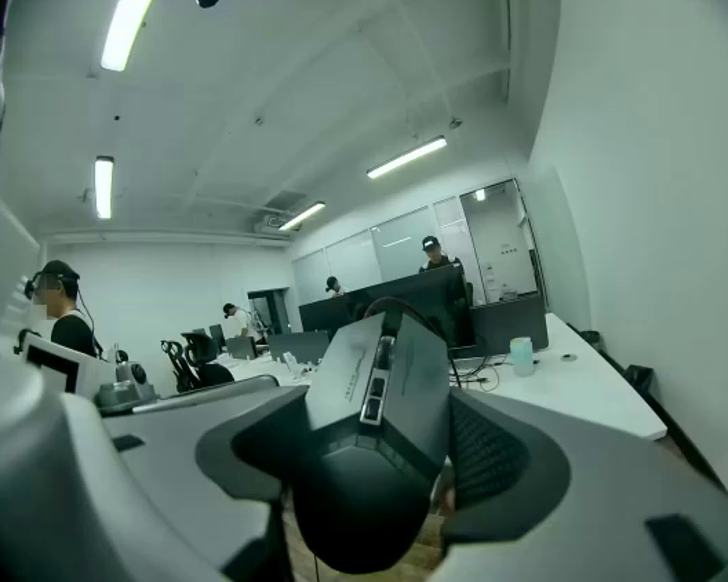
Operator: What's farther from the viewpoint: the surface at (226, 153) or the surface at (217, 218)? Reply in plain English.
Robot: Farther: the surface at (217, 218)
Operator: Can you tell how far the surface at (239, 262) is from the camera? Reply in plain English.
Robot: Around 4.38 m.
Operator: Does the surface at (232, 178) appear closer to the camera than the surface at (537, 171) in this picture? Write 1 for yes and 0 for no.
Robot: 0
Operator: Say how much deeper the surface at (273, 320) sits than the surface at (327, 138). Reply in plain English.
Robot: The surface at (273, 320) sits 2.43 m further back.
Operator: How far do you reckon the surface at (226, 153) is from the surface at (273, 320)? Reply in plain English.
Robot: approx 3.89 m
